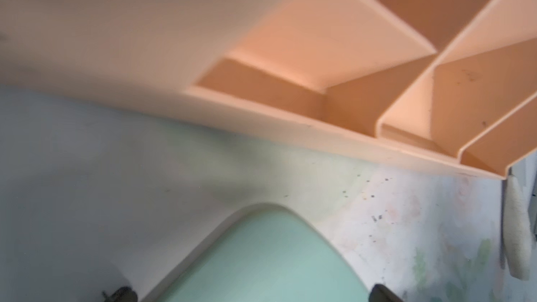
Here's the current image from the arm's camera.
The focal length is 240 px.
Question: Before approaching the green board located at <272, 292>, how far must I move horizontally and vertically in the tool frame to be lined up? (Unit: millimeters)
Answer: It's 9 millimeters to the right and 31 millimeters down.

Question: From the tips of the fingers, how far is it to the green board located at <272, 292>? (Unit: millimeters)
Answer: It's 35 millimeters.

